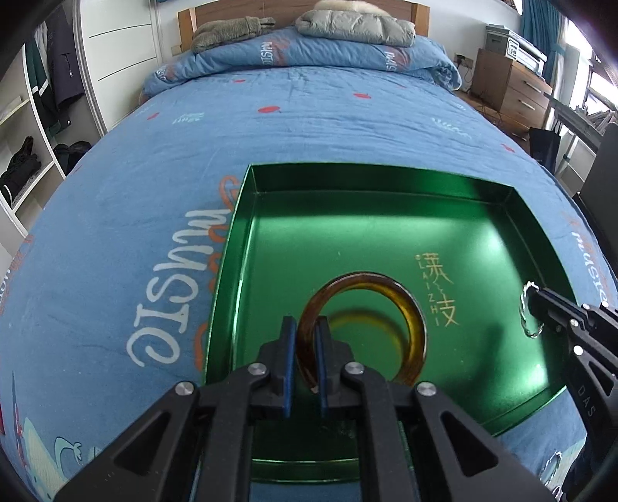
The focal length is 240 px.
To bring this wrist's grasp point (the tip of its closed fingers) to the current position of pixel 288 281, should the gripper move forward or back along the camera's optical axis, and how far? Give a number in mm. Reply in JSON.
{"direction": "forward", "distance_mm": 32}

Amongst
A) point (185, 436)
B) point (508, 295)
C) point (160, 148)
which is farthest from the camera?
point (160, 148)

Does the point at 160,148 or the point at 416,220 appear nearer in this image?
the point at 416,220

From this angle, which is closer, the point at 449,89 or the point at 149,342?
the point at 149,342

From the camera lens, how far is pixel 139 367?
0.402 ft

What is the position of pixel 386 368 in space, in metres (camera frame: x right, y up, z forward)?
(0.048, -0.064, 0.124)

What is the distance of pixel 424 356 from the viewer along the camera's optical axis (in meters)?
0.109

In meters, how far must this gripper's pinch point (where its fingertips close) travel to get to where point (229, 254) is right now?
0.062

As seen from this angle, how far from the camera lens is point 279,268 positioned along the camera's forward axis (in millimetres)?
169

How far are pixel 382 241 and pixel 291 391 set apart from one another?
0.139 meters

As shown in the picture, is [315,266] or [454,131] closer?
[315,266]

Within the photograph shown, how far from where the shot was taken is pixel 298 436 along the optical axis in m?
0.103

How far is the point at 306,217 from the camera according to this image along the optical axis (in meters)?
0.196

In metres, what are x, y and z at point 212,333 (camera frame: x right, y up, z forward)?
(-0.047, -0.037, 0.110)

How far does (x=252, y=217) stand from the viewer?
0.637 feet

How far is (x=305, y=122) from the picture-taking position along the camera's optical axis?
331mm

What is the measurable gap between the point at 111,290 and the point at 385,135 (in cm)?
40.1

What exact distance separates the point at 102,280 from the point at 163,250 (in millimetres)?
77

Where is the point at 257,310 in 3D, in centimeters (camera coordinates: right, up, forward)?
(-3.1, -3.2, 15.0)

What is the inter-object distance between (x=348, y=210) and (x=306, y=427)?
0.168m

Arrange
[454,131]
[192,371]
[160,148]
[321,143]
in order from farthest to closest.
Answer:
1. [454,131]
2. [160,148]
3. [321,143]
4. [192,371]

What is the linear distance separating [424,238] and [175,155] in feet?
1.114

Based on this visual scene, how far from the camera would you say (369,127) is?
13.02 inches

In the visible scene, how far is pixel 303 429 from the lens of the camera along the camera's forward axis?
0.347ft

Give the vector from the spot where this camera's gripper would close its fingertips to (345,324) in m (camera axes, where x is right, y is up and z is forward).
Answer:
(0.025, -0.005, 0.011)

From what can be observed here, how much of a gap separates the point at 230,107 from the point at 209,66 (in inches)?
27.24

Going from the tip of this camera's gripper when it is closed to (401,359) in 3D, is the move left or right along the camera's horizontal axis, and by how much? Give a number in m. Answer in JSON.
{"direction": "right", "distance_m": 0.058}
